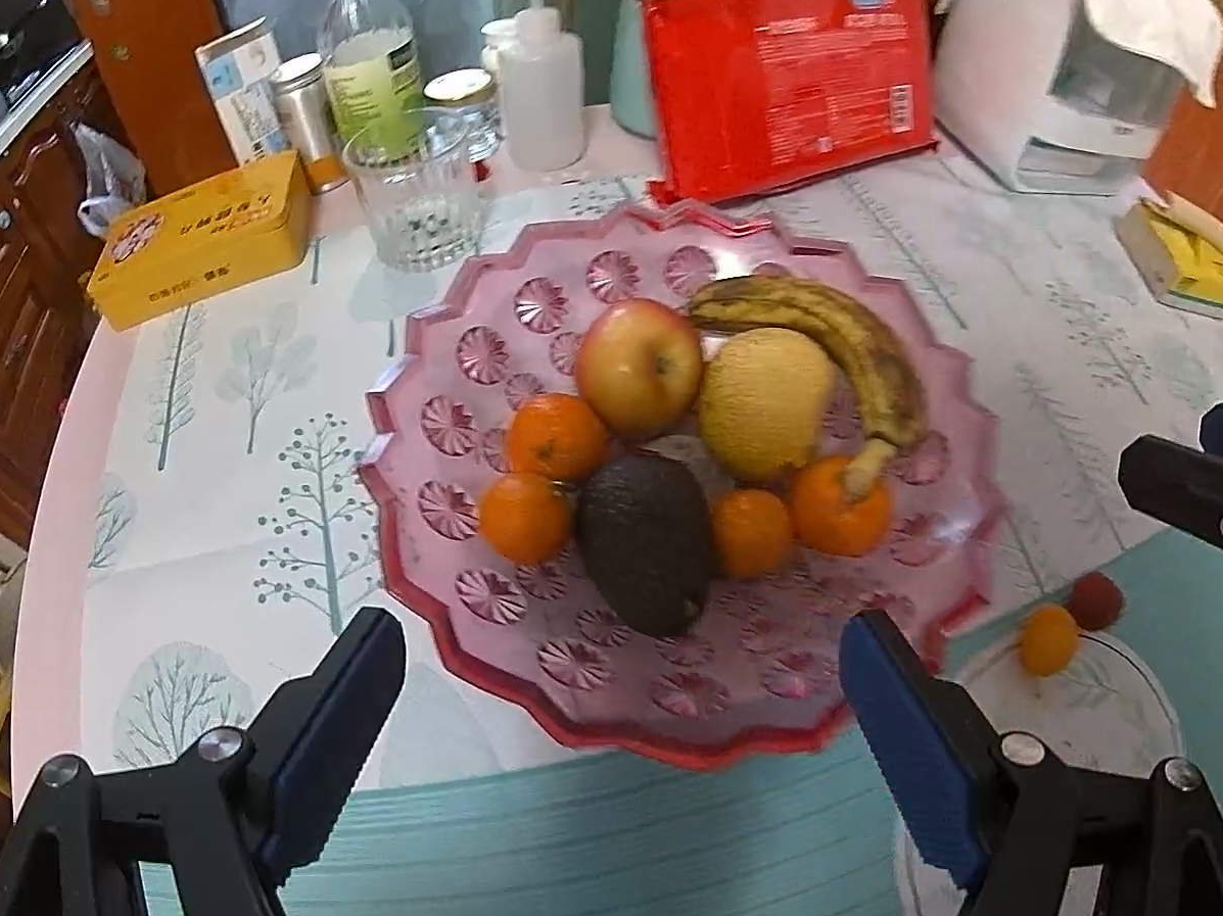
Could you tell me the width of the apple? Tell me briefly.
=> 0.061 m or so.
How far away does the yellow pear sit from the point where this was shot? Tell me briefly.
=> About 0.262 m.
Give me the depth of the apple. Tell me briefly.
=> About 0.278 m from the camera.
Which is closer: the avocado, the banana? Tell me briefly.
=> It's the avocado.
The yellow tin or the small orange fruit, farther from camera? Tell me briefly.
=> It would be the yellow tin.
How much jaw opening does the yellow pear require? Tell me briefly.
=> Something like 0.057 m.
